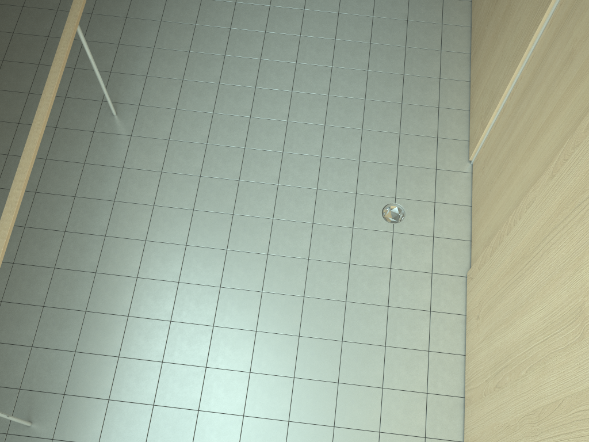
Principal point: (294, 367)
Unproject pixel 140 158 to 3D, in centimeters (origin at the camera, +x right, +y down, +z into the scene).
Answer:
(-128, -174, 407)

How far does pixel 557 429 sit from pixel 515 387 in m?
0.52

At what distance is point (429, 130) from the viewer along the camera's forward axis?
13.8 ft

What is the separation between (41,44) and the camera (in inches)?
173

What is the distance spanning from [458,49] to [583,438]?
4.04 m

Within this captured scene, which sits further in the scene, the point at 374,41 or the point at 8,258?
the point at 374,41

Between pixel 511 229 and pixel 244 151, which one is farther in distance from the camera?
pixel 244 151

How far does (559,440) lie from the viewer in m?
2.19

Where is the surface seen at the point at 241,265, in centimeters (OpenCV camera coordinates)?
(-41, -79, 380)

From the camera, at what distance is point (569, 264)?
2288 mm

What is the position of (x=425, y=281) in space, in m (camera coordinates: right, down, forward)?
(1.02, -0.67, 3.79)

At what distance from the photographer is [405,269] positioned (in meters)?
3.82

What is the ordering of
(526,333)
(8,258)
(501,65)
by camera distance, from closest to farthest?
(526,333)
(501,65)
(8,258)

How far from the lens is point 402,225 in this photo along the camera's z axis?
393cm

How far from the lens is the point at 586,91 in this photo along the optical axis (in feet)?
7.80

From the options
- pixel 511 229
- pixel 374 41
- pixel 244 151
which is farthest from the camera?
pixel 374 41

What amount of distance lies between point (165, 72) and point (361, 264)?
2.51 meters

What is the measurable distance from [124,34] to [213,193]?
74.5 inches

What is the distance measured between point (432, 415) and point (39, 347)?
2897 mm

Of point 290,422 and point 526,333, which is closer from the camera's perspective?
point 526,333

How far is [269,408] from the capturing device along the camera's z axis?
11.4 ft

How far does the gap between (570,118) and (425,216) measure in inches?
58.9

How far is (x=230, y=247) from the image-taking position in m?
3.84
